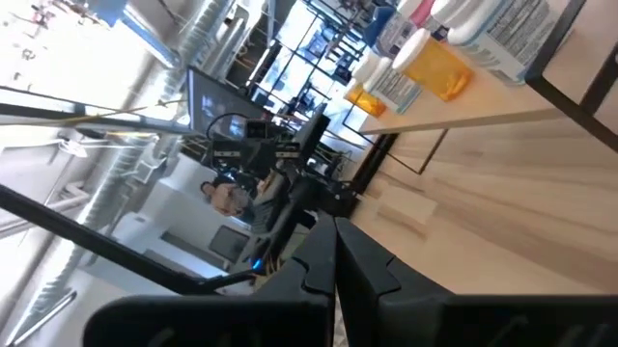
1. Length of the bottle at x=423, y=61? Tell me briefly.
72 millimeters end to end.
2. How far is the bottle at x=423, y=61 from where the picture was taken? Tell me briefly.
Looks like 294 millimeters.
